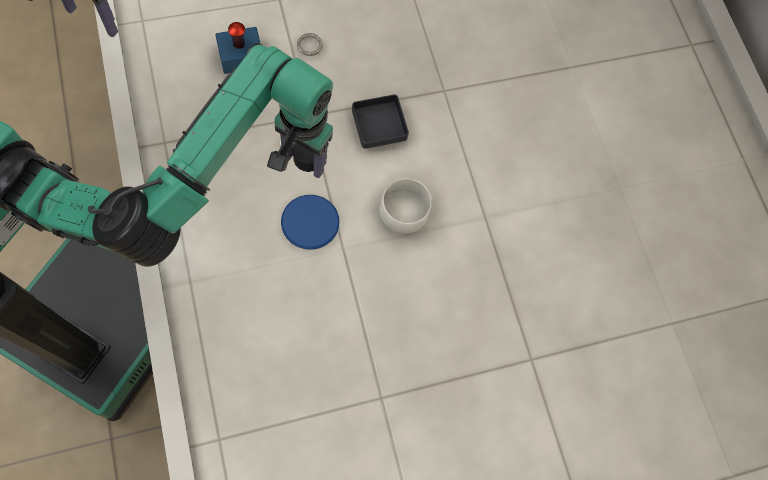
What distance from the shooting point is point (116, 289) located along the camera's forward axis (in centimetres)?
206.5

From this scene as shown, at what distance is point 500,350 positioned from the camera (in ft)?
4.53

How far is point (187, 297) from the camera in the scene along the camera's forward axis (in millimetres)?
1361

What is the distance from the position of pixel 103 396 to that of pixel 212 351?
807mm

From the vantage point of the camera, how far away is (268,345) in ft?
4.41

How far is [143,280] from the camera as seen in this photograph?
1.35m

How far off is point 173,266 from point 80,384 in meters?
0.81

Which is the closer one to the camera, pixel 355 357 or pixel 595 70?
pixel 355 357

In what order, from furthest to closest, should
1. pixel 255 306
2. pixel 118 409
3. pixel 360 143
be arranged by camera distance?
pixel 118 409 → pixel 360 143 → pixel 255 306

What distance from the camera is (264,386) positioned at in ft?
4.33

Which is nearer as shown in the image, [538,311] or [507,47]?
[538,311]

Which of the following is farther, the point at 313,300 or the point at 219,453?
the point at 313,300

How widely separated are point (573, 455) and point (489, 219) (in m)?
0.48

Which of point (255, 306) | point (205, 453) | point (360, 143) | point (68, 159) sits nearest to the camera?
point (205, 453)

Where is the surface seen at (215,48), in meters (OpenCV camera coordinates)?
(-0.362, -0.412, 1.546)

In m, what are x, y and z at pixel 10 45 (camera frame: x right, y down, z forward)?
(-1.332, -0.694, 2.566)

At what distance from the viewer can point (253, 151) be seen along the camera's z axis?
147.3 centimetres

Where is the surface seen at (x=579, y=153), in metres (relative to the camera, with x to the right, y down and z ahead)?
(0.418, -0.185, 1.539)

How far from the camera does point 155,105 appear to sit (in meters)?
1.49

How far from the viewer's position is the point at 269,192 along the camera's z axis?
144.6 centimetres

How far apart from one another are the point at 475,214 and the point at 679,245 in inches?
16.91

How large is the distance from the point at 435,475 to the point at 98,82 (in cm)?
193.8

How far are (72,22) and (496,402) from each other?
2152mm
